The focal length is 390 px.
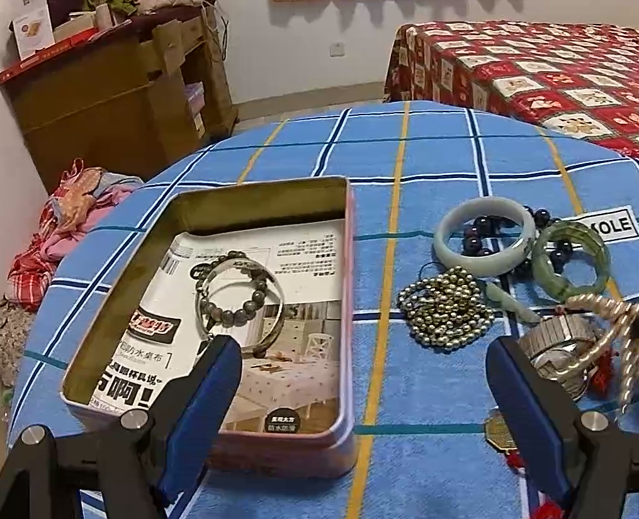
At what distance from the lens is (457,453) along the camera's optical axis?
15.9 centimetres

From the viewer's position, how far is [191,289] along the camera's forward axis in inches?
10.98

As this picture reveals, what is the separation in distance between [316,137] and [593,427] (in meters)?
0.415

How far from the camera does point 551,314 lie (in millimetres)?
207

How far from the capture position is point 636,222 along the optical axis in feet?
0.762

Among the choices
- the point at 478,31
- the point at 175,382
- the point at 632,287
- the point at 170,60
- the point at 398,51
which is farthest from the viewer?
the point at 398,51

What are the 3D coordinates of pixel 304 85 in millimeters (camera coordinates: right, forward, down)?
(-110, 2178, -1048)

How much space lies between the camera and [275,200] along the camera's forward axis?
303 millimetres

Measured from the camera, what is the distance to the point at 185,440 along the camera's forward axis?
0.076 meters

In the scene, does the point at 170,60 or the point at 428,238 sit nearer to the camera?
the point at 428,238

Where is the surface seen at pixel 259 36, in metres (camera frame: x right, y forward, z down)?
(-0.380, 1.953, -1.271)

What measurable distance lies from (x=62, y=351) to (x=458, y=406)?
0.267 metres

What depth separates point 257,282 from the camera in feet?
0.863

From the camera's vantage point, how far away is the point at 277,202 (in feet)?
0.992

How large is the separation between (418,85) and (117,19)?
115.4 cm

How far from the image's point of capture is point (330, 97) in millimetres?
2218

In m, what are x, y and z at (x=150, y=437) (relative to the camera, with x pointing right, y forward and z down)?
(-0.038, 0.072, 0.039)

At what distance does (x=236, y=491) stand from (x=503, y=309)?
185 millimetres

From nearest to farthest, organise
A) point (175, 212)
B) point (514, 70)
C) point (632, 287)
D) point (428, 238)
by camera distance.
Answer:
1. point (632, 287)
2. point (428, 238)
3. point (175, 212)
4. point (514, 70)

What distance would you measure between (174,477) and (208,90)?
80.63 inches

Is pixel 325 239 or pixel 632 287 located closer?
pixel 632 287

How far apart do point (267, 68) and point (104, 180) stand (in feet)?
4.462

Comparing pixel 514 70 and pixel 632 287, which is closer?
pixel 632 287
